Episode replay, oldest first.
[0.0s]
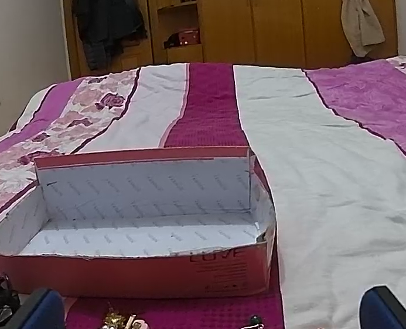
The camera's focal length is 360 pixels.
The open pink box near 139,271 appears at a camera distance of 1 foot.
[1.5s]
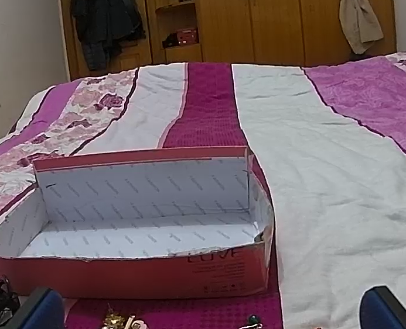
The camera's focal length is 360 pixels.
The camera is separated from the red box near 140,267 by 1 foot.
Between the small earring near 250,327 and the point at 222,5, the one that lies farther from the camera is the point at 222,5.
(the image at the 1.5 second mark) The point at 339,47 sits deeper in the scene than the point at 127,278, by 8 feet.
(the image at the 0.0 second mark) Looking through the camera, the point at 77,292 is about 1 foot away.
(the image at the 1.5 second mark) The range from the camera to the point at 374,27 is 8 feet.
